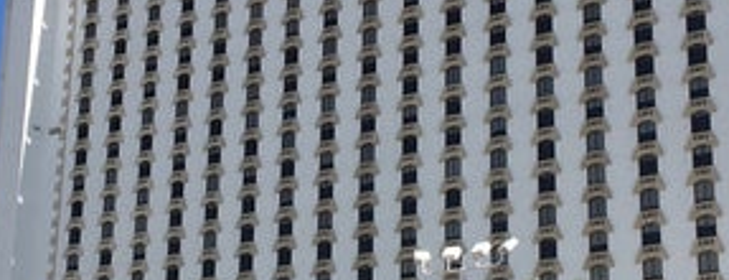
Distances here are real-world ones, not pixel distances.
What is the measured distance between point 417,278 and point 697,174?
1453 centimetres

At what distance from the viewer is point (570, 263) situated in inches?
2934

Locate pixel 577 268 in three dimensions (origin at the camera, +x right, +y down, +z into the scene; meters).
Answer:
(9.76, 5.86, 74.21)

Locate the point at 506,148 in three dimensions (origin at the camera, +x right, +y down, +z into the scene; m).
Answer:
(6.82, 0.43, 78.03)

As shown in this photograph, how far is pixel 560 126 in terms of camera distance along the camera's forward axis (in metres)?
77.0

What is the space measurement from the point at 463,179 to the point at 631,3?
1154cm

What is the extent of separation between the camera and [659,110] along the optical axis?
74696 mm

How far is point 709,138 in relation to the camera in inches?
2874

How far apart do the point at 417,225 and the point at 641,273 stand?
1202cm

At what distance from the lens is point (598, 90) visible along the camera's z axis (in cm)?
7645

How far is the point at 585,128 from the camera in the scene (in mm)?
76205

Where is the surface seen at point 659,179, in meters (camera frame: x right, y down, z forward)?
(13.35, 1.78, 73.64)

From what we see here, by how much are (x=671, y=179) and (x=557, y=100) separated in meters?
7.19

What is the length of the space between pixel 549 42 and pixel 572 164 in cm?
645

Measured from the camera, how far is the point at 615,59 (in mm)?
76688

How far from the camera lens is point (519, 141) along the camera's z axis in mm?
77845

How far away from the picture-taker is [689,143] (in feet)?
241

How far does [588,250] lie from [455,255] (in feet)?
119
